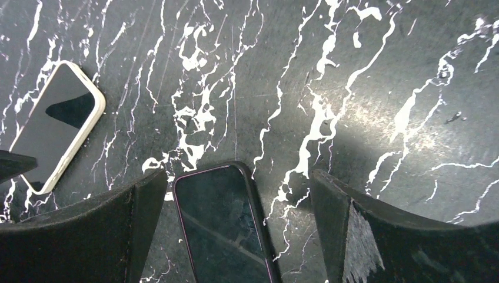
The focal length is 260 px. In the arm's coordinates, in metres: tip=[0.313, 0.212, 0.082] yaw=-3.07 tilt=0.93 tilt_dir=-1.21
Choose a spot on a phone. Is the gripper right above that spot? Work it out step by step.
Phone: at (66, 112)
Spot straight below the gripper: (269, 165)
Gap right in the image: about -0.223 m
Gap up in the image: about 0.054 m
Image right, in the arm's axes = (cos(yaw), sin(yaw)) = (cos(-3.07), sin(-3.07)) = (-0.997, -0.072)
Image up, in the arm's axes = (-sin(yaw), cos(yaw)) = (0.072, -0.997)
Move = gap right * image right + gap up * image up = -0.223 * (-0.997, -0.072) + 0.054 * (0.072, -0.997) = (0.226, -0.038) m
Target = tip + move = (0.313, 0.212) + (0.226, -0.038) = (0.539, 0.174) m
Length of the move = sqrt(0.226^2 + (-0.038)^2) = 0.229 m
Lined up (within 0.02 m)? 0.229 >= 0.02, so no
